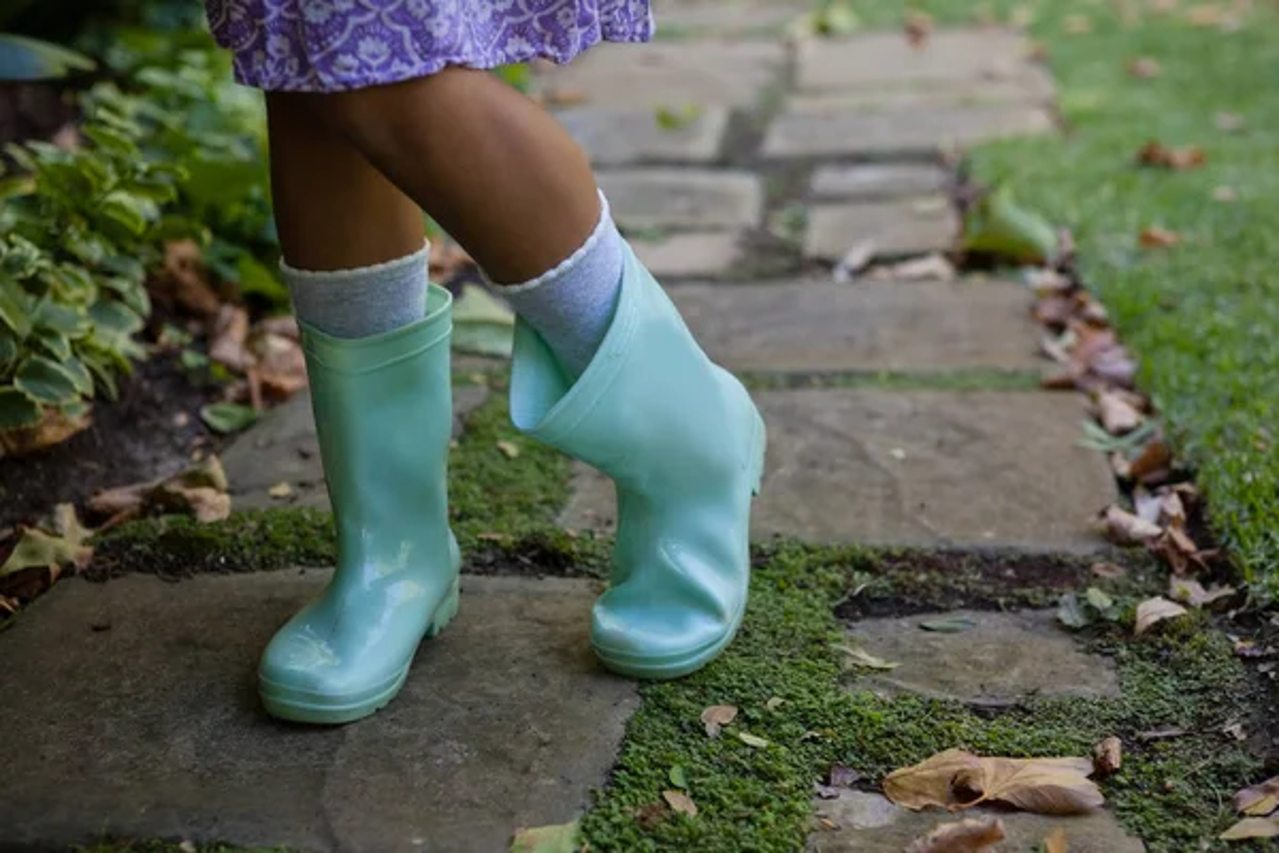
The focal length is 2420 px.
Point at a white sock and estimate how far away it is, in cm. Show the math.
Location: (576, 297)
Edges: (551, 348), (606, 201)
Size in the image = √((606 - 551)² + (348 - 201)²) = 157 px
True size ≈ 8.4 cm
Distance = focal length · true size / size in the image = 2420 · 8.4 / 157 = 129.5 cm
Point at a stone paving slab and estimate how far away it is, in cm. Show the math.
Location: (915, 470)
Edges: (574, 474), (1107, 470)
Size in the image = √((1107 - 574)² + (474 - 470)²) = 533 px
True size ≈ 36.2 cm
Distance = focal length · true size / size in the image = 2420 · 36.2 / 533 = 164.4 cm
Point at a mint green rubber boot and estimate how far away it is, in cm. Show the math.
Location: (374, 521)
Edges: (340, 721), (433, 286)
Size in the image = √((433 - 340)² + (721 - 286)²) = 445 px
True size ≈ 24.8 cm
Distance = focal length · true size / size in the image = 2420 · 24.8 / 445 = 134.9 cm
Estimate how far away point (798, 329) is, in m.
1.966
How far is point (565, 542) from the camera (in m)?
1.523
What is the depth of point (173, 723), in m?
1.311
